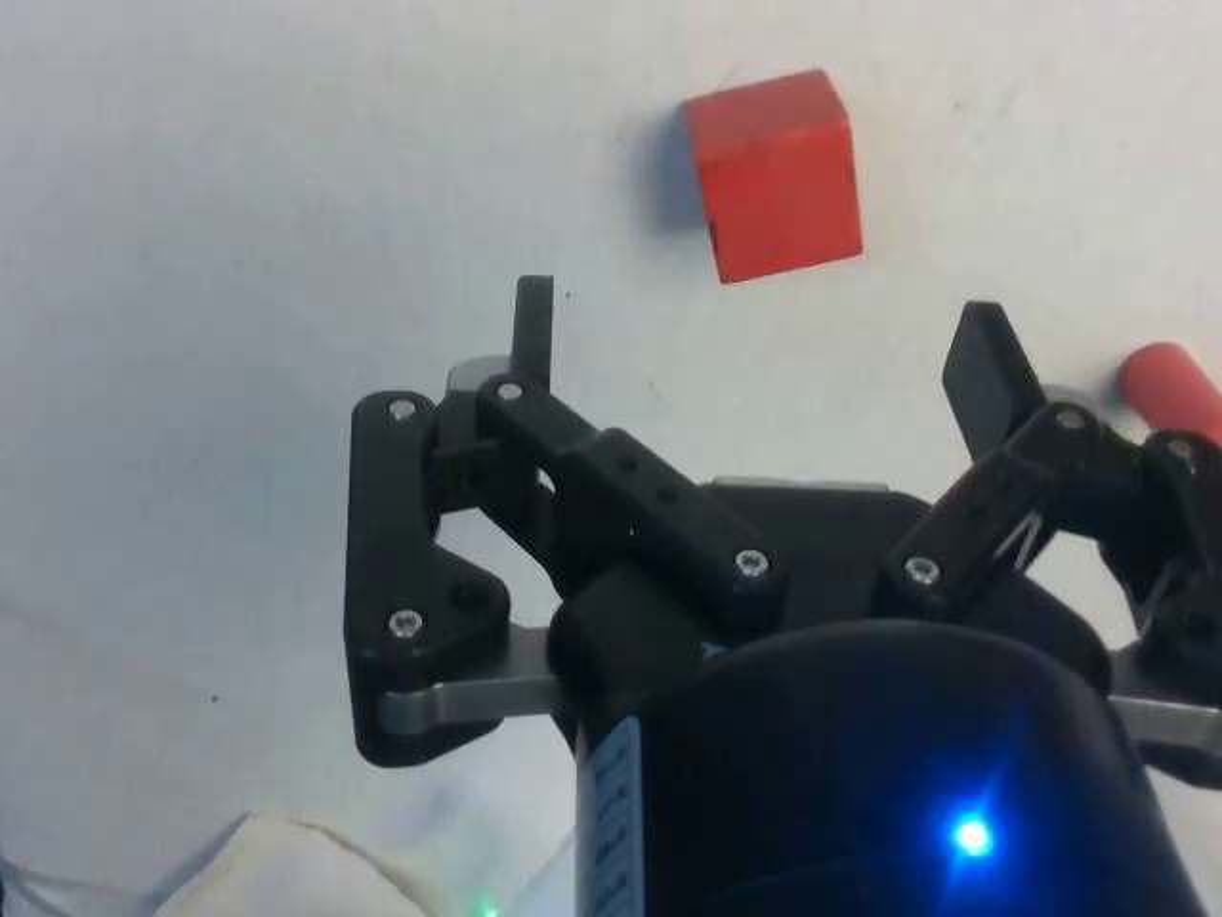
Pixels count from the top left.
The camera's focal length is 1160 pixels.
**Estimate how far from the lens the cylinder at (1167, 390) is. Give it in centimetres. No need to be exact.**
45 centimetres

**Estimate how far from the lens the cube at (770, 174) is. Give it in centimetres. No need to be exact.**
37 centimetres

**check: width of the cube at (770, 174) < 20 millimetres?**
No

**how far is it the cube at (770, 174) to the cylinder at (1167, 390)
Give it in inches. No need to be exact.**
8 inches

